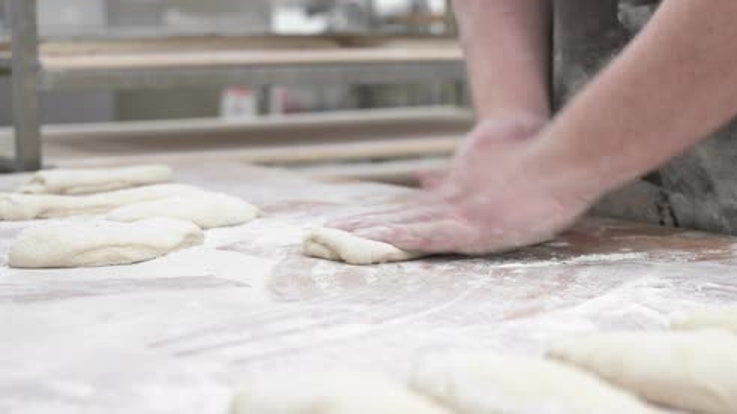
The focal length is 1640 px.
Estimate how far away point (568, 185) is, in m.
1.238
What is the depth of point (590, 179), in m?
1.233
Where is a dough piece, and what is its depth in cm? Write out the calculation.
Position in the image: (101, 243)
Opposite edges: (9, 252), (201, 234)
Size in the image = √((201 − 9)² + (252 − 234)²) = 193 px
Physical size ≈ 15.2 cm
Distance from the camera = focal length × physical size / size in the image = 1640 × 15.2 / 193 = 129.2 cm
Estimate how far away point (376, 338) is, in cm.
107.9
